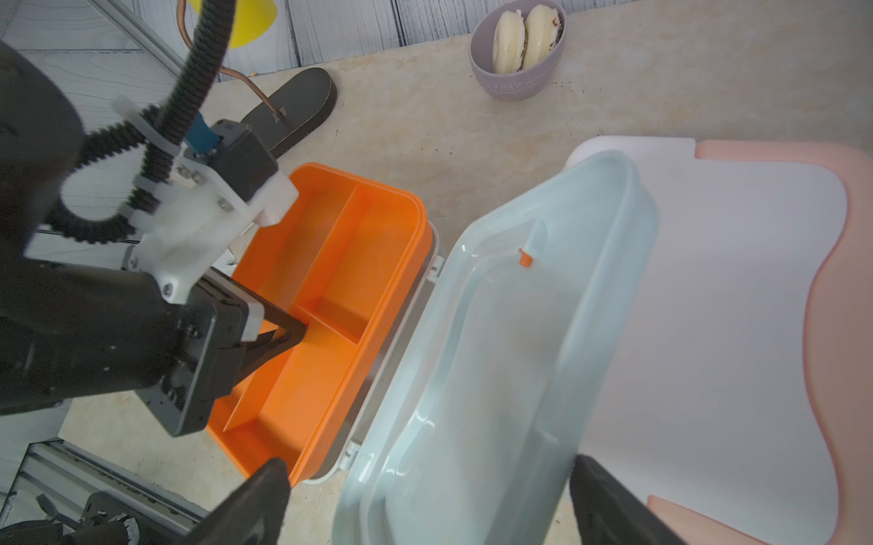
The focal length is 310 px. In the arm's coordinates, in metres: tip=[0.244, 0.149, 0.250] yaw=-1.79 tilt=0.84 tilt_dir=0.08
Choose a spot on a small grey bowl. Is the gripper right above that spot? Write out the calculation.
Small grey bowl: at (516, 86)
Going straight down, the gripper lands at: (480, 433)
Offset right in the picture ≈ 0.041 m
Offset up in the picture ≈ 0.352 m
Picture right, in the arm's axes = (cos(yaw), sin(yaw)) = (cos(-1.79), sin(-1.79)) = (-0.217, -0.976)
Picture up, in the arm's axes = (-sin(yaw), cos(yaw)) = (0.976, -0.217)
Move = offset right * picture right + offset up * picture up = 0.041 * (-0.217, -0.976) + 0.352 * (0.976, -0.217) = (0.335, -0.116) m
Goal = tip + move = (0.244, 0.149) + (0.335, -0.116) = (0.579, 0.033) m
Distance to move = sqrt(0.335^2 + (-0.116)^2) = 0.355 m
Lined up (within 0.02 m)? 0.355 >= 0.02, so no
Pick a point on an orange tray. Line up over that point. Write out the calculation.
Orange tray: at (334, 264)
Going straight down, the gripper lands at: (480, 433)
Offset right in the picture ≈ -0.124 m
Offset up in the picture ≈ 0.119 m
Picture right, in the arm's axes = (cos(yaw), sin(yaw)) = (cos(-1.79), sin(-1.79)) = (-0.217, -0.976)
Picture up, in the arm's axes = (-sin(yaw), cos(yaw)) = (0.976, -0.217)
Move = offset right * picture right + offset up * picture up = -0.124 * (-0.217, -0.976) + 0.119 * (0.976, -0.217) = (0.143, 0.095) m
Goal = tip + move = (0.244, 0.149) + (0.143, 0.095) = (0.387, 0.244) m
Distance to move = sqrt(0.143^2 + 0.095^2) = 0.172 m
Lined up before the move (within 0.02 m)? 0.172 >= 0.02, so no
